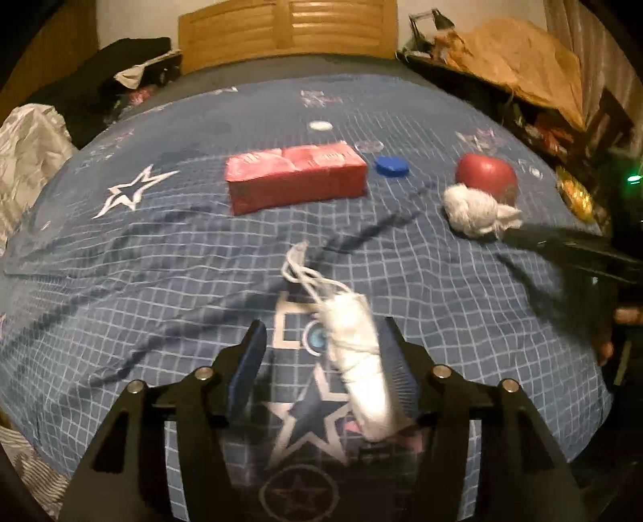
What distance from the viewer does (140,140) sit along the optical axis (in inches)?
15.85

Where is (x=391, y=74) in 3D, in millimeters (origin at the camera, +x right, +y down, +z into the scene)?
(309, -876, 847)

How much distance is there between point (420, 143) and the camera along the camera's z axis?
0.33 metres

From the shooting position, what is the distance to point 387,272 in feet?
0.59

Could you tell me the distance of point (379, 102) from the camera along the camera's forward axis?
0.47 meters

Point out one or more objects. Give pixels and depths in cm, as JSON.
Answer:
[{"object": "red rectangular packet", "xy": [297, 176], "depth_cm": 20.7}, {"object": "blue bottle cap", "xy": [392, 165], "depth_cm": 25.7}]

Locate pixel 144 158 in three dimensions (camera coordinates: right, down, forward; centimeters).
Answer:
(-33.4, -19.9, 33.5)

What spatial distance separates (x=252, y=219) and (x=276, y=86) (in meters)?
0.63

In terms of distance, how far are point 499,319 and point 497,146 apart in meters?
0.40

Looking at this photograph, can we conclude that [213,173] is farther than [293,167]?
Yes

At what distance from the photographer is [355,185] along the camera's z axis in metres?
0.23

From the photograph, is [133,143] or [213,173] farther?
[133,143]

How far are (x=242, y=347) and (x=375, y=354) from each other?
0.07 m

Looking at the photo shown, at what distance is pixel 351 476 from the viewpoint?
0.303 ft

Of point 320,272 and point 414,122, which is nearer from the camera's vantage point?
point 320,272

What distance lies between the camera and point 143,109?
0.68 metres

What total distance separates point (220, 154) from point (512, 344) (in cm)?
39.9

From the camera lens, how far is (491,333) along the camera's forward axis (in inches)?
5.68
